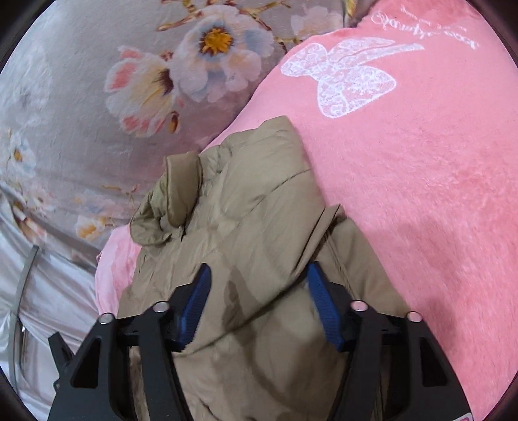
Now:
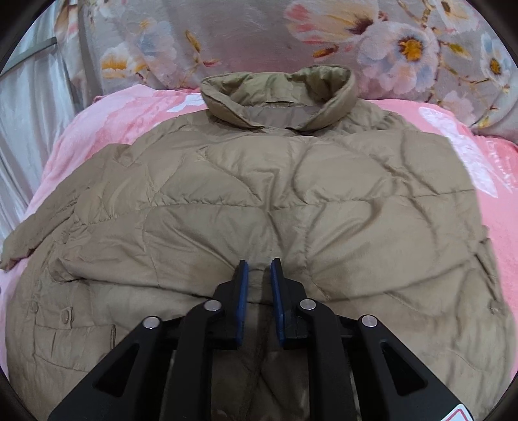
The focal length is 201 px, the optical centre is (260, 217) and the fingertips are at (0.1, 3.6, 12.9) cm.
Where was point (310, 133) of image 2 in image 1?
[188, 221]
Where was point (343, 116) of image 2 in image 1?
[199, 184]
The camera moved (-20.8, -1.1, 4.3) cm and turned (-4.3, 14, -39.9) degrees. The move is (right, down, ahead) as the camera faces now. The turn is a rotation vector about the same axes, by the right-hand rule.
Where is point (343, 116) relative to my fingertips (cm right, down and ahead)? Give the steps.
Same point in image 1: (199, 184)
Lens distortion: too large to triangulate
Depth ~ 21.7 cm
Right of the camera ~ 10.6 cm
Down from the camera ~ -12.9 cm
Offset = (right, down, depth) - fingertips = (10.6, -12.9, 21.7) - (0.1, 3.6, 12.9) = (10.5, -16.5, 8.8) cm
If I closed now, would that point be between the fingertips? no
